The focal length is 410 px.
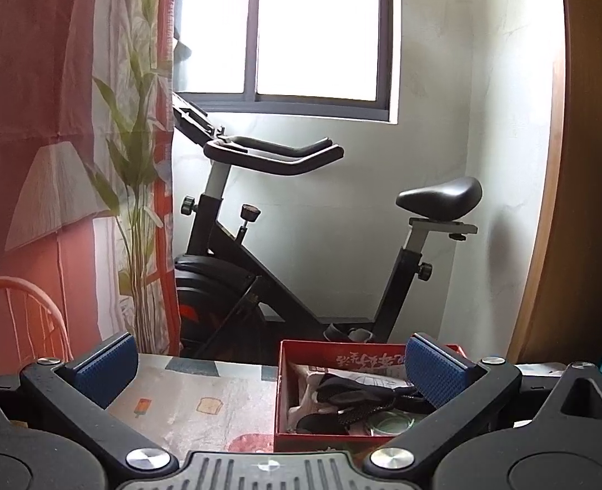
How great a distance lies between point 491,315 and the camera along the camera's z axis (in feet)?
3.580

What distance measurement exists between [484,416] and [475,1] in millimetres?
1512

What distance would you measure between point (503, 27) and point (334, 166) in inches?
28.30

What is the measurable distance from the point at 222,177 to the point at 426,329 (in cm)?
96.4

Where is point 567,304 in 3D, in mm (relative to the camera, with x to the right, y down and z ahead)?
(635, 142, 832)

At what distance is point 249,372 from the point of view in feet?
2.551

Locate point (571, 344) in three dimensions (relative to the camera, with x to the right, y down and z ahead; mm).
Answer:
(681, 247, 861)

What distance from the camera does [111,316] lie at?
2.328ft

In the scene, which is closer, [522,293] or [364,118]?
[522,293]

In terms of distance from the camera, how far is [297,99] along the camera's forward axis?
1445 millimetres

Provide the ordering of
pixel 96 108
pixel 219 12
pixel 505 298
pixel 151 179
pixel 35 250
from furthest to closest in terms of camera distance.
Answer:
pixel 219 12 > pixel 505 298 > pixel 151 179 > pixel 96 108 > pixel 35 250

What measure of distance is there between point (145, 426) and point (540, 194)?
0.941 meters

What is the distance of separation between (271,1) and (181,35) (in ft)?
1.215

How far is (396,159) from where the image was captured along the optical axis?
53.35 inches

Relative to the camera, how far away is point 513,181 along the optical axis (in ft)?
3.285

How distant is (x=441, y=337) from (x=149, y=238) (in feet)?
3.722

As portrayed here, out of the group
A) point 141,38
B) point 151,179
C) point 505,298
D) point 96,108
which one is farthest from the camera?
point 505,298

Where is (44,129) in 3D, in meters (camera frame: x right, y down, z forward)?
(-0.321, -0.145, 0.438)

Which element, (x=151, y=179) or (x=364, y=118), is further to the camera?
(x=364, y=118)

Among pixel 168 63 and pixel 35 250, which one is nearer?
pixel 35 250

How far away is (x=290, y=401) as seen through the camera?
626 mm

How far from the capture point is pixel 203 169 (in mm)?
1371

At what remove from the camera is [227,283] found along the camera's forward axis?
3.809ft
